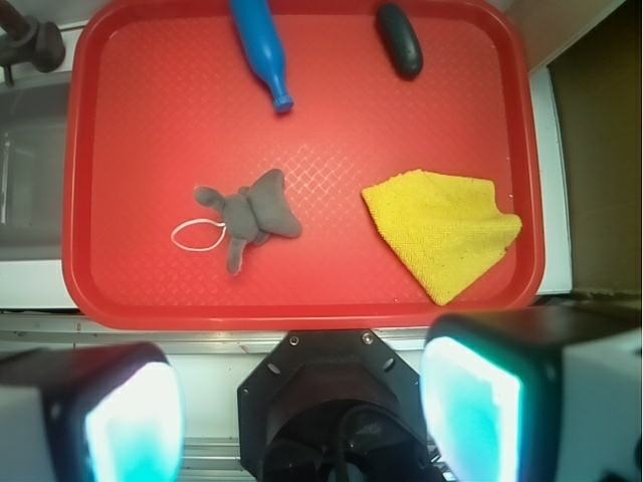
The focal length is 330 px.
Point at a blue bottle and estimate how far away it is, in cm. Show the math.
Pixel: (262, 60)
Edges: (248, 59), (282, 47)
Apparent size = √((282 - 248)² + (59 - 47)²) = 36 px
Actual size ≈ 3.0 cm
Depth = focal length · actual size / apparent size = 330 · 3.0 / 36 = 27.5 cm
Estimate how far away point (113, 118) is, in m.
0.286
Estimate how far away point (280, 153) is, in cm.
28.7
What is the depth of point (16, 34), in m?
0.255
